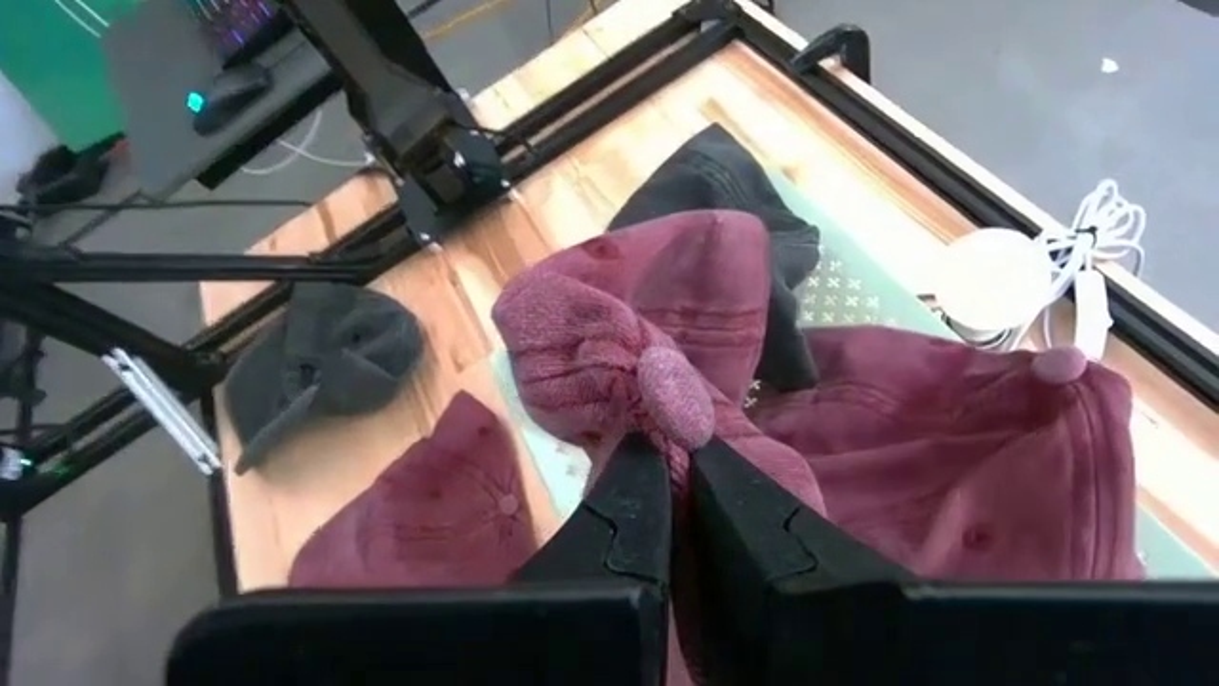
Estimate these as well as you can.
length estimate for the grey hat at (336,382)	220 millimetres.
